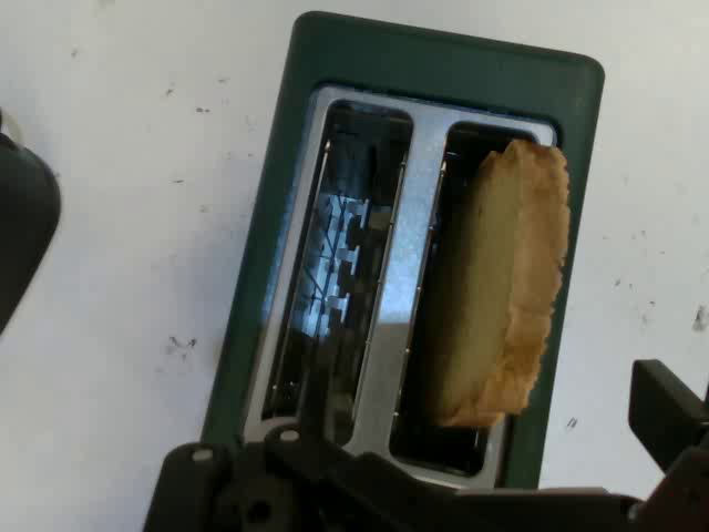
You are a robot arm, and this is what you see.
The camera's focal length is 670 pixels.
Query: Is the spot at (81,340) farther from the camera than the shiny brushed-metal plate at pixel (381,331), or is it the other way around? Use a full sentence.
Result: Between the spot at (81,340) and the shiny brushed-metal plate at pixel (381,331), the more distant from the lens is the spot at (81,340).
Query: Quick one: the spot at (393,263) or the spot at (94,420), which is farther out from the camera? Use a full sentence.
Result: Checking the spot at (94,420) against the spot at (393,263), the farther from the camera turns out to be the spot at (94,420).
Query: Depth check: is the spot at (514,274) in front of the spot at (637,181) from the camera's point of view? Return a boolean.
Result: true
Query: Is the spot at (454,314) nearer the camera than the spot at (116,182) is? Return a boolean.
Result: true
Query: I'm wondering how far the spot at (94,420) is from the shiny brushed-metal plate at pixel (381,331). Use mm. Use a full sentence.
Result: A straight line from the shiny brushed-metal plate at pixel (381,331) to the spot at (94,420) would be 238 mm long.
